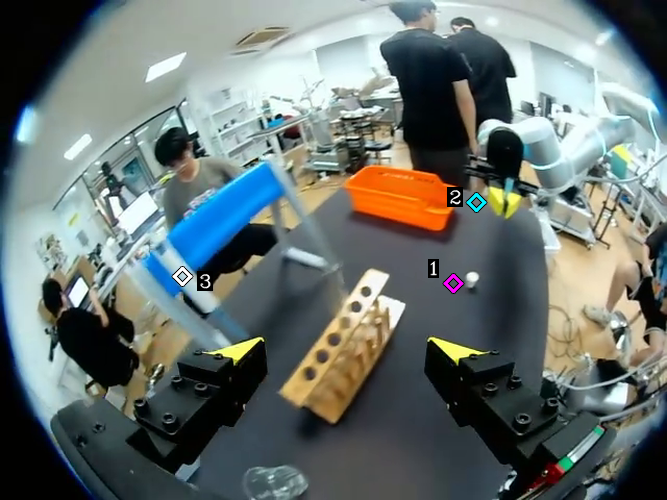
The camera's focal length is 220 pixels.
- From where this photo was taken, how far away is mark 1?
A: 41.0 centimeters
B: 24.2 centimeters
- A
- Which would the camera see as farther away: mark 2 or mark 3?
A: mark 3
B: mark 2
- B
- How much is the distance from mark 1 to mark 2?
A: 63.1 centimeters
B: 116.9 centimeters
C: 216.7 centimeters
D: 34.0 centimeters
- D
